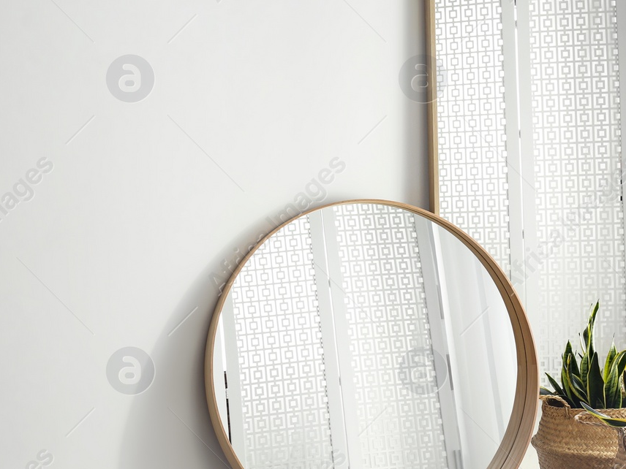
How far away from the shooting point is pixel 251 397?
6.75ft

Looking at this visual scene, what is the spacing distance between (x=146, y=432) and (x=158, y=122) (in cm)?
73

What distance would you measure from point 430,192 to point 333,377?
0.54m

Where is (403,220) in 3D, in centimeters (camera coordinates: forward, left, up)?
(220, -23, 4)

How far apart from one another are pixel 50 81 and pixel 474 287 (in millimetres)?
1141

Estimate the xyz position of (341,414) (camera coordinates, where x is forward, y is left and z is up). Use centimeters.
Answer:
(211, -7, -43)

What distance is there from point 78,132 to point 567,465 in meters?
1.45

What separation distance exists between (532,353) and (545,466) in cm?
29

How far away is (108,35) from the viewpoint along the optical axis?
200 cm

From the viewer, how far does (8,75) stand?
75.7 inches

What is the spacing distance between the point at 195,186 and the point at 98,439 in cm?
63

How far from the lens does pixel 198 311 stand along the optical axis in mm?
2090

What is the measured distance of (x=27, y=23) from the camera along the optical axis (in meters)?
1.93

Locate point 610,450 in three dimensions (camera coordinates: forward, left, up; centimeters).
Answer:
(219, -73, -53)

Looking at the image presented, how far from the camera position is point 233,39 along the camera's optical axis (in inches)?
83.0

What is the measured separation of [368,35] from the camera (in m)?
2.23

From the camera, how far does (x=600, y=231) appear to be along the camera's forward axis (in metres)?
2.32

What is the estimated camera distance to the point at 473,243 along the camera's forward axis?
2.21 metres
